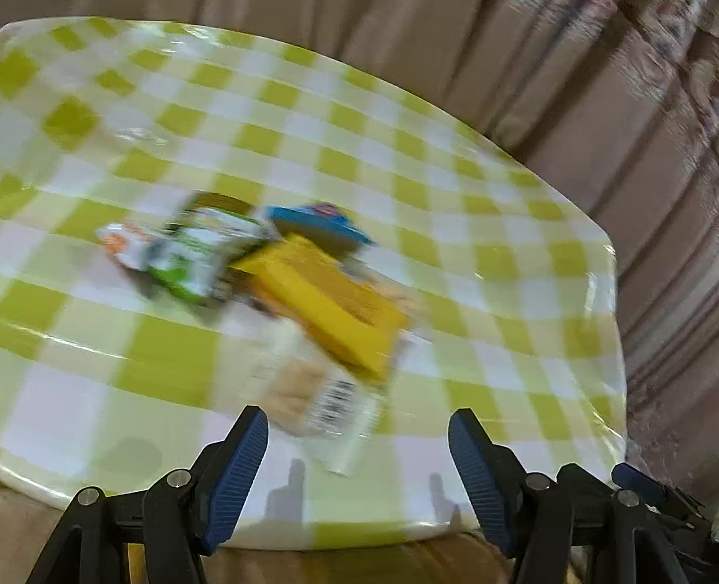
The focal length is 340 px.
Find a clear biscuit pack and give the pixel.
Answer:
(316,395)

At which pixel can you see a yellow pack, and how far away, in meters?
(327,310), 0.205 meters

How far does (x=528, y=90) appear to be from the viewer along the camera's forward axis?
0.511 metres

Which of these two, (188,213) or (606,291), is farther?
(606,291)

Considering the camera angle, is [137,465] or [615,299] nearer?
[137,465]

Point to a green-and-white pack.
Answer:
(198, 255)

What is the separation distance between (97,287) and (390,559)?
9.59 inches

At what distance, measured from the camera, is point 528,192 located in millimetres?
512

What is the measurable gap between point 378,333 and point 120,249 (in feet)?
0.584

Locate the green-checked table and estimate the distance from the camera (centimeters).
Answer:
[89,373], 13.7 centimeters

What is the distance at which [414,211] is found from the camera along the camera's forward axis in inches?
17.80

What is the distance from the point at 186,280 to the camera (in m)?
0.188

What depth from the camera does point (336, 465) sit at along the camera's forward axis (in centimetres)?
16.6

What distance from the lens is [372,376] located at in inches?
7.95

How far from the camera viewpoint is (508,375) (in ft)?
1.000

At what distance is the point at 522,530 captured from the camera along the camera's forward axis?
0.185ft

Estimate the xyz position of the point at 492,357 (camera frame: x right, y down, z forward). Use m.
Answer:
(0.132, 0.063, 0.314)

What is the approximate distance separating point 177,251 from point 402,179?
362mm

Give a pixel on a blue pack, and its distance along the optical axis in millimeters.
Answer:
[316,222], 242 millimeters

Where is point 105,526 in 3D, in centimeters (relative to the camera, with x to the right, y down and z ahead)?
(-6.1, 5.3, 4.8)

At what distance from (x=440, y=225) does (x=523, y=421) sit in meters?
0.287

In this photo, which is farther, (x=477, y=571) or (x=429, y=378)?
(x=429, y=378)
